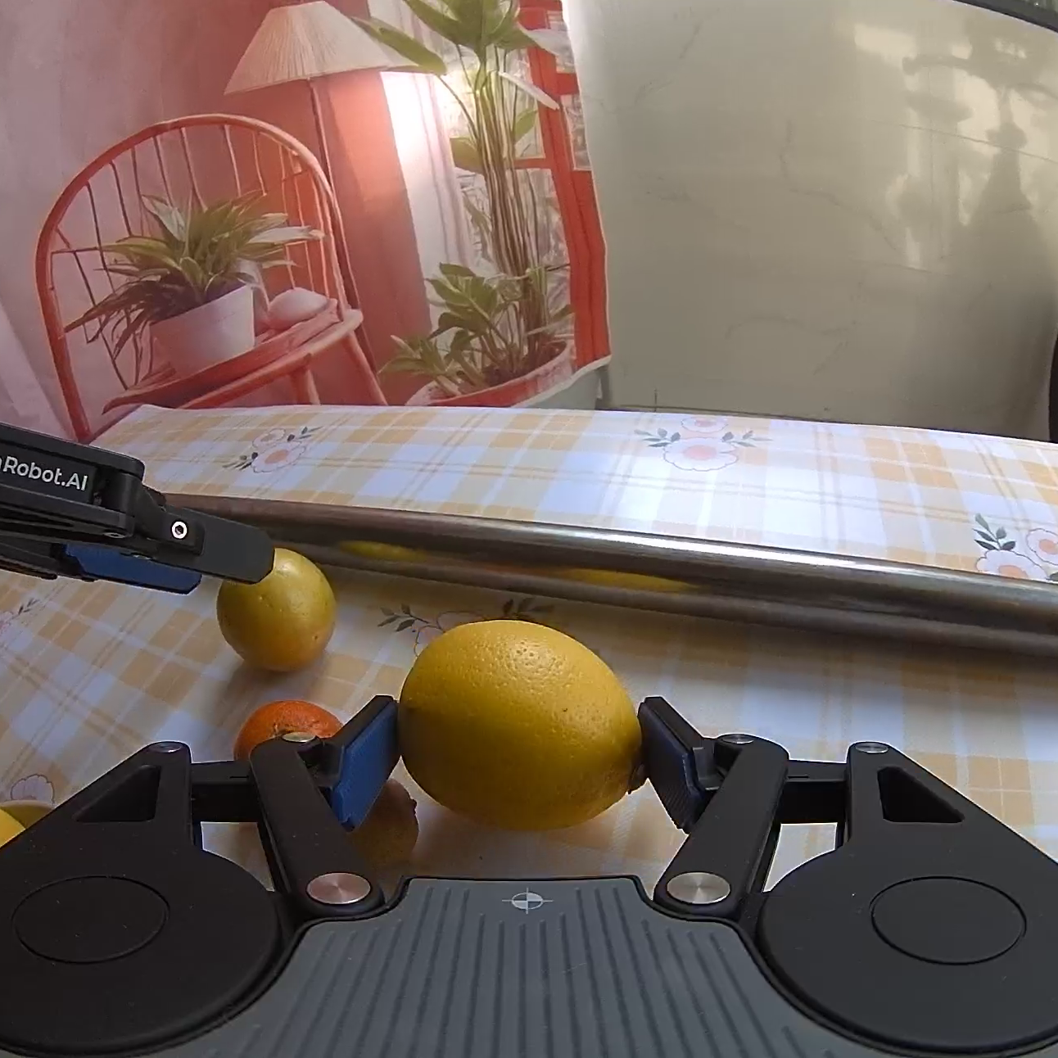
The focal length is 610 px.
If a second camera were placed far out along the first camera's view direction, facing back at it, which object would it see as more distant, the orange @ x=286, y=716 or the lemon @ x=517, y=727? the lemon
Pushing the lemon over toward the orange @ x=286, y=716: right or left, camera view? left
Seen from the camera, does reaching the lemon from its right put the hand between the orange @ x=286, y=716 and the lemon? no
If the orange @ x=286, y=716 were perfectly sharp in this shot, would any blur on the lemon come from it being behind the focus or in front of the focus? in front of the focus
